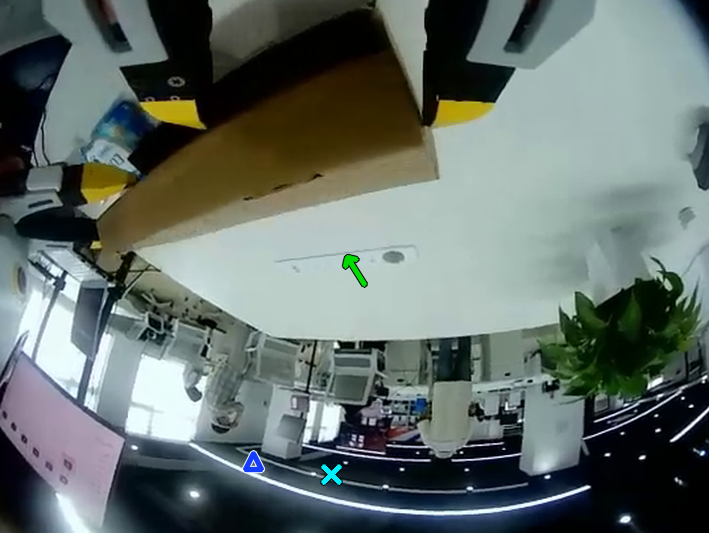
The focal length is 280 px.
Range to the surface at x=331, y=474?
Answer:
4.80 metres
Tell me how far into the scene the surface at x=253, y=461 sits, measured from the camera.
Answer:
4.54 metres
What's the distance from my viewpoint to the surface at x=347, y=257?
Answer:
0.53 metres
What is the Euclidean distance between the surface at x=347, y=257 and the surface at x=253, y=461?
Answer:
6.10 metres
